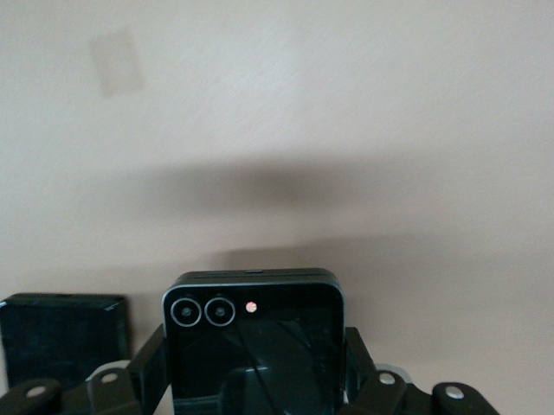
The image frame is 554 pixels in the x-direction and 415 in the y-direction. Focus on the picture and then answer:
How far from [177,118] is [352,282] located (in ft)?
0.44

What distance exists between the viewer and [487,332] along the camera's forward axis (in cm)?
20.6

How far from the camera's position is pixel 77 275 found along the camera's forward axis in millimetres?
197

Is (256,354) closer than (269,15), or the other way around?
(256,354)

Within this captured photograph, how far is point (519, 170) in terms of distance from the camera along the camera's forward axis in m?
0.18

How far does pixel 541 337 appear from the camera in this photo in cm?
20.7

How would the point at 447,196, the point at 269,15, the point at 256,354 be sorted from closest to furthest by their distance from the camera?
the point at 256,354 < the point at 269,15 < the point at 447,196

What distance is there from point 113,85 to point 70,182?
5.9 cm

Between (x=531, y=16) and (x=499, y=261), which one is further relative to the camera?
(x=499, y=261)

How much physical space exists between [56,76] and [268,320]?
6.37 inches

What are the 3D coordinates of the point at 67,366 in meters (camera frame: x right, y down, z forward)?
(-0.127, 0.092, 0.198)

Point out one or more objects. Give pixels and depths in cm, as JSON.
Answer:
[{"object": "small squarish black folded phone", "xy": [254, 333], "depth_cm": 12.8}]

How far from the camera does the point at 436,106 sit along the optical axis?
0.574 ft

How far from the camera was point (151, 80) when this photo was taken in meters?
0.17

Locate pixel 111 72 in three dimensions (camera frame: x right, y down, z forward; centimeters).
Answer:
(-8.6, -7.1, 17.0)

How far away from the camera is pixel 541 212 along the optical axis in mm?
189

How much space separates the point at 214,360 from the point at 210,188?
9.0cm

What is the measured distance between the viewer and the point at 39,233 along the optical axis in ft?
0.62
